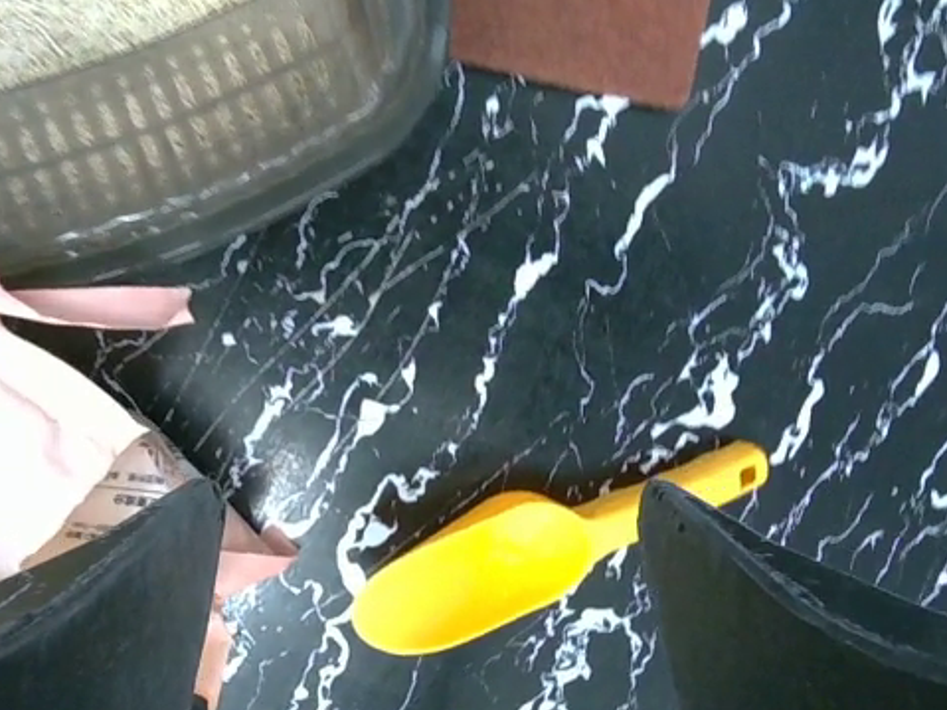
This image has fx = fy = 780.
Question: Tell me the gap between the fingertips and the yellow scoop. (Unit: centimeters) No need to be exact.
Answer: 25 cm

